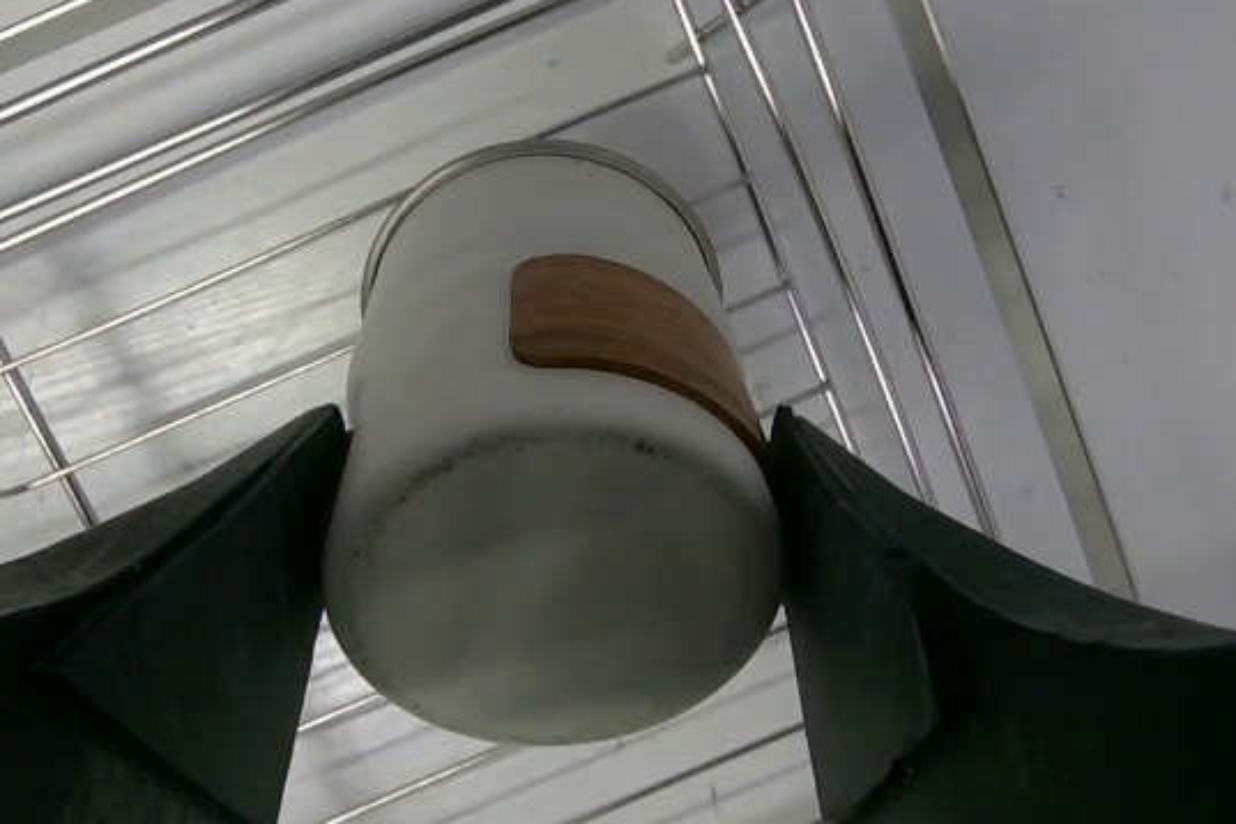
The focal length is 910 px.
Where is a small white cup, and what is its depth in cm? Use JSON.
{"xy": [548, 489], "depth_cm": 11.1}
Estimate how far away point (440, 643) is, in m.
0.12
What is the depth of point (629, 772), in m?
0.28
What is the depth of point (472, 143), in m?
0.24
